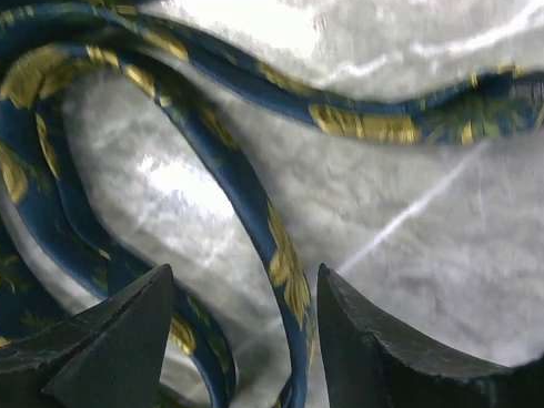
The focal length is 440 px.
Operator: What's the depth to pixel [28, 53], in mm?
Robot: Close to 157 millimeters.
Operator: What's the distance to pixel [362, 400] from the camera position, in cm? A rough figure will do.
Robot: Close to 8 centimeters.
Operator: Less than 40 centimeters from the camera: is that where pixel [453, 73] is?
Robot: yes
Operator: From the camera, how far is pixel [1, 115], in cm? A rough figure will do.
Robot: It's 16 centimeters away.
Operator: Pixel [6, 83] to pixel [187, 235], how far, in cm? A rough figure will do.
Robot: ~9 centimeters
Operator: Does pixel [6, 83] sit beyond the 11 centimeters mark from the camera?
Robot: yes
